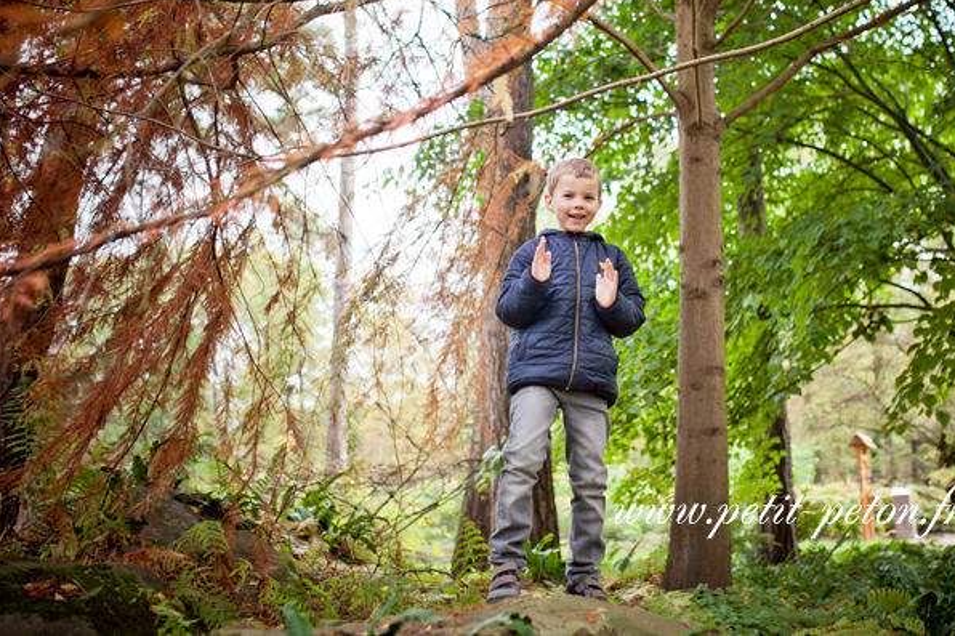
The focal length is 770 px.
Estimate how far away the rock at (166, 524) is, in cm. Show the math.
Endpoints: (184, 503), (147, 544)
Real span ≈ 25.8 cm
Span in pixels = sqrt((184 - 147)^2 + (544 - 503)^2) = 55 px
Distance from the camera = focal length * real span / span in pixels = 770 * 25.8 / 55 = 361.2 cm
